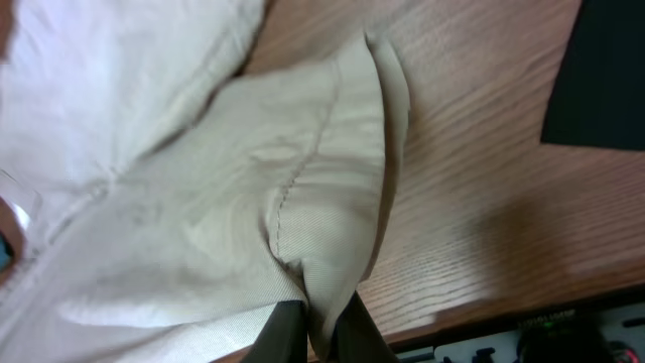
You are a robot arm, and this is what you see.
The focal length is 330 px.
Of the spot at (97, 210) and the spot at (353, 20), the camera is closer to the spot at (353, 20).
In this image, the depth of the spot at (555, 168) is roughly 267mm.
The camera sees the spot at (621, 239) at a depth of 263mm.
